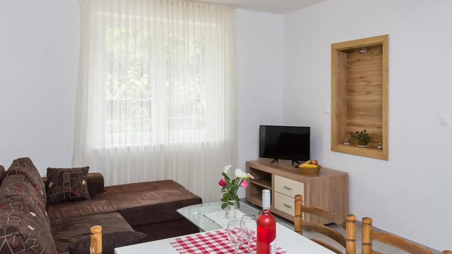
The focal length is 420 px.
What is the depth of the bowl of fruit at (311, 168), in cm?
472.3
